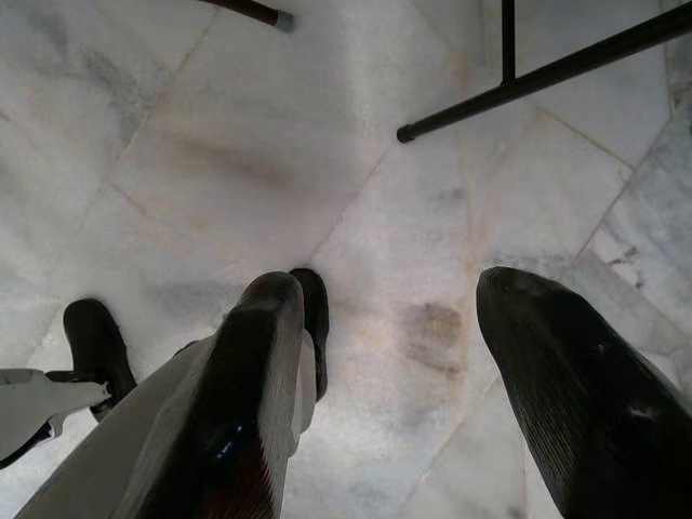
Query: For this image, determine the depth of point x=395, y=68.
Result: 63.6 centimeters from the camera.
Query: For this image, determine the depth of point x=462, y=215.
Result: 64.4 centimeters from the camera.
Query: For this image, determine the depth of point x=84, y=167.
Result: 65.3 centimeters from the camera.
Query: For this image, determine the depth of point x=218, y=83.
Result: 64.2 centimeters from the camera.
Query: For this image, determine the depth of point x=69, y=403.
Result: 53.9 centimeters from the camera.
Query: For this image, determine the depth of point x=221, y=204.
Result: 64.8 centimeters from the camera.
